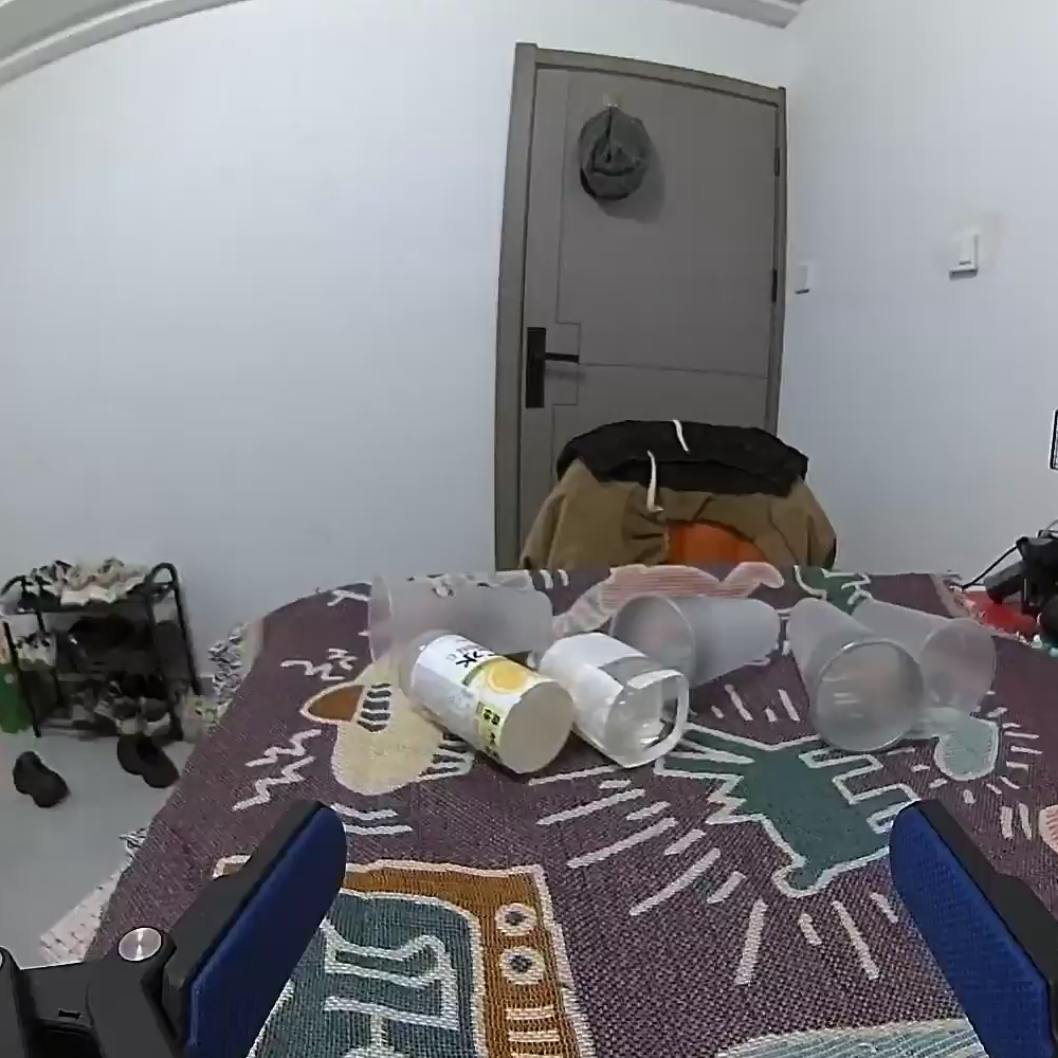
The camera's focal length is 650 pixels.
[request] If the wrist camera were rolled a full turn about its viewing axis before the shot, which side of the yellow-and-white labelled cup @ 493,699 would the frosted cup @ 853,678 appear on, left or right?
[reply] right
[request] If motion from the yellow-and-white labelled cup @ 493,699's position to the frosted cup @ 853,678's position continued one more equal step, would it end up to the right or left of the frosted cup @ 853,678?
[reply] right
[request] In a per-half count of items, which half's total, left or right, does the patterned woven cloth @ 715,937 not add to?
[reply] left
